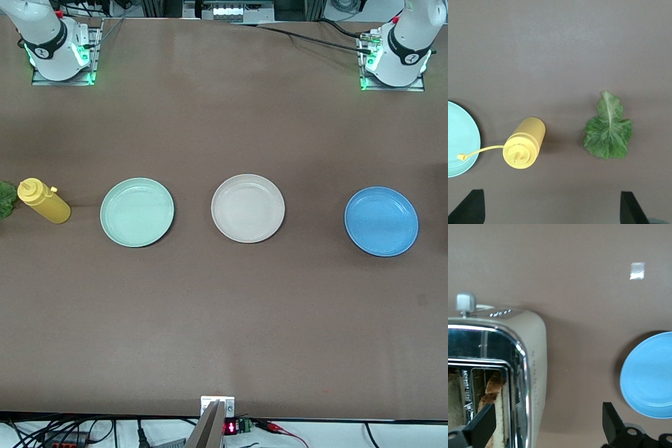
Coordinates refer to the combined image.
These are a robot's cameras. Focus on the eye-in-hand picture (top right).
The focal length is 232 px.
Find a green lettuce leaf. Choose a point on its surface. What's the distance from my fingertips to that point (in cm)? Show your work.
Where the fingertips would meet: pixel (554, 196), depth ≈ 16.4 cm
Green lettuce leaf: pixel (607, 132), depth ≈ 55.4 cm
Ahead = object depth − fingertip depth = 55.4 − 16.4 = 39.0 cm
Right of the fingertips ≈ 10.1 cm
Down from the fingertips ≈ -1.1 cm
Distance = √(ahead² + right² + down²) = √(39.0² + 10.1² + (-1.1)²) = 40.3 cm
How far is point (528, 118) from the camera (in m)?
0.556
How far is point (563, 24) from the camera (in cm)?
52.4
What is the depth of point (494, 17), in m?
0.523
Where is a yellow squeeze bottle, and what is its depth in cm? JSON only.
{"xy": [524, 144], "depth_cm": 40.6}
